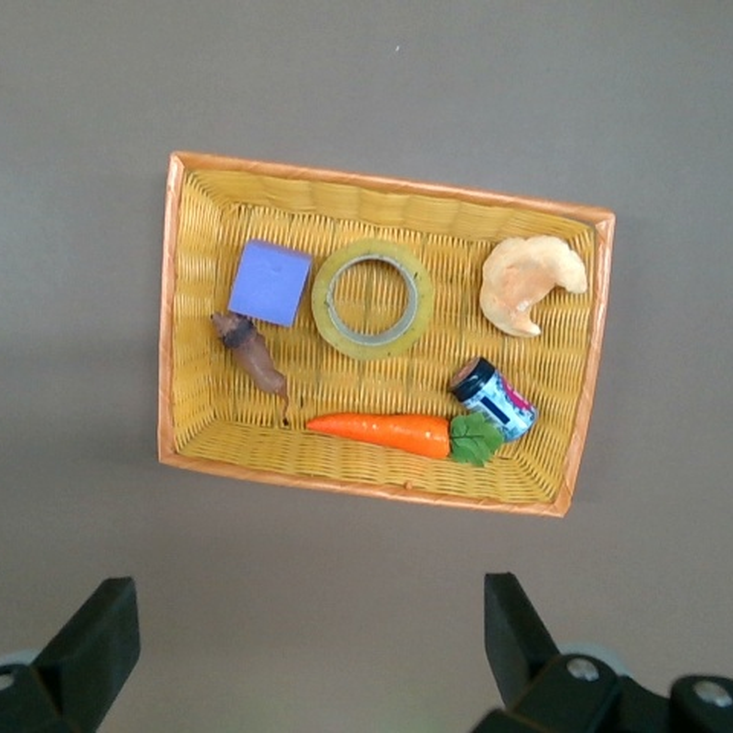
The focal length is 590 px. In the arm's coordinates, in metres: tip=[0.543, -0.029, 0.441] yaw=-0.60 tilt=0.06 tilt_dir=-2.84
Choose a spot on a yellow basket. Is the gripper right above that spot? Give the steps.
Yellow basket: at (223, 428)
Where the gripper would land: (352, 358)
Error right in the image: about -0.128 m
Error up in the image: about -0.067 m
Image right, in the arm's axes = (cos(yaw), sin(yaw)) = (cos(-0.60), sin(-0.60)) = (0.825, -0.565)
Image up, in the arm's axes = (-sin(yaw), cos(yaw)) = (0.565, 0.825)
Move = error right * image right + error up * image up = -0.128 * (0.825, -0.565) + (-0.067) * (0.565, 0.825) = (-0.143, 0.017) m
New position = tip + move = (0.543, -0.029) + (-0.143, 0.017) = (0.400, -0.012) m
Distance to move = sqrt((-0.143)^2 + 0.017^2) = 0.144 m
Lined up (within 0.02 m)? 0.144 >= 0.02, so no
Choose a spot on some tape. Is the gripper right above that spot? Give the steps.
Tape: at (367, 347)
Where the gripper would land: (352, 358)
Error right in the image: about 0.016 m
Error up in the image: about 0.016 m
Image right, in the arm's axes = (cos(yaw), sin(yaw)) = (cos(-0.60), sin(-0.60)) = (0.825, -0.565)
Image up, in the arm's axes = (-sin(yaw), cos(yaw)) = (0.565, 0.825)
Move = error right * image right + error up * image up = 0.016 * (0.825, -0.565) + 0.016 * (0.565, 0.825) = (0.022, 0.004) m
New position = tip + move = (0.543, -0.029) + (0.022, 0.004) = (0.565, -0.025) m
Distance to move = sqrt(0.022^2 + 0.004^2) = 0.022 m
Lined up (within 0.02 m)? 0.022 >= 0.02, so no
